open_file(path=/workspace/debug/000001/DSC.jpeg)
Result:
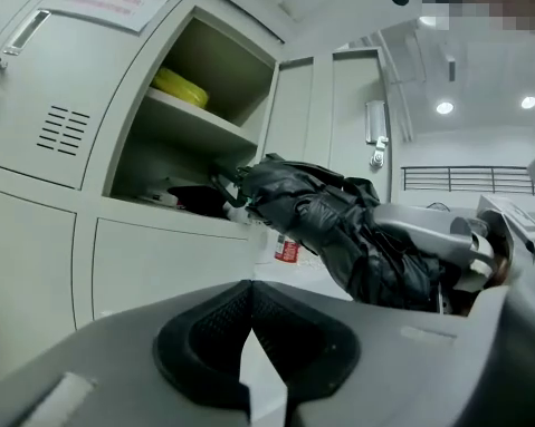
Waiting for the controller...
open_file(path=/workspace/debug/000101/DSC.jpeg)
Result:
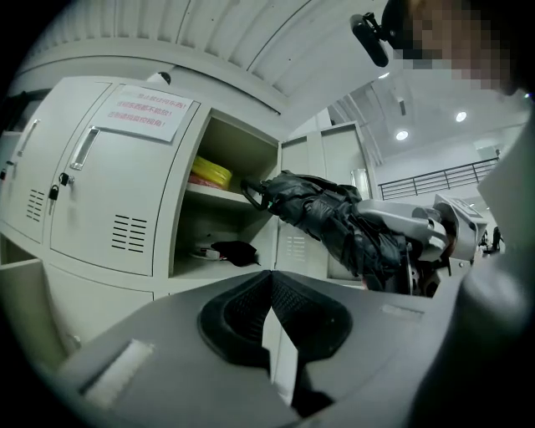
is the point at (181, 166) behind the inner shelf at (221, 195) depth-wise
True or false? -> False.
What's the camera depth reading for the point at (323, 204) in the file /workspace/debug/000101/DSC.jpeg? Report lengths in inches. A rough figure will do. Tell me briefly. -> It's roughly 6 in from the lens.
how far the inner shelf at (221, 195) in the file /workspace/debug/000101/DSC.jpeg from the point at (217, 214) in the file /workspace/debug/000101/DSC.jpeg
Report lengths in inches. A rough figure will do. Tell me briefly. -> My estimate is 13 in.
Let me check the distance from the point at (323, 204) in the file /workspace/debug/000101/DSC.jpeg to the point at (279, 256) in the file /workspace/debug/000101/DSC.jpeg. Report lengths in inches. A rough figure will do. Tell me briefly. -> It comes to 9 in.
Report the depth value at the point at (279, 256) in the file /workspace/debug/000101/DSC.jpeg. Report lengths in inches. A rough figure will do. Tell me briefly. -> Somewhere near 13 in.
